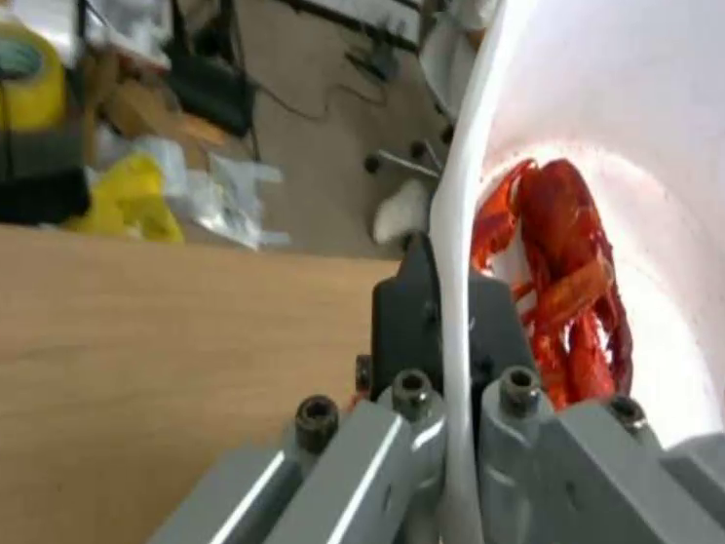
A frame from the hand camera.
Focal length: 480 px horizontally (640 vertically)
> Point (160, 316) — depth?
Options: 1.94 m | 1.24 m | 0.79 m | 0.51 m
0.51 m
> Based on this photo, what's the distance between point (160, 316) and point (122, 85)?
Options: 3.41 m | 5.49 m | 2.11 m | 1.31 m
1.31 m
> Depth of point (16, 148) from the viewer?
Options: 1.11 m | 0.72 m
0.72 m
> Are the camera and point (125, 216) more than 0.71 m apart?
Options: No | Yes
Yes
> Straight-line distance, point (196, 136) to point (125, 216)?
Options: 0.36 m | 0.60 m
0.60 m
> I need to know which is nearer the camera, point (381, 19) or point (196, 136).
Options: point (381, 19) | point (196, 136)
point (196, 136)
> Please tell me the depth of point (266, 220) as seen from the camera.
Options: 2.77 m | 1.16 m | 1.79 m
1.79 m
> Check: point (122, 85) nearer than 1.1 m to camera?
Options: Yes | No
No
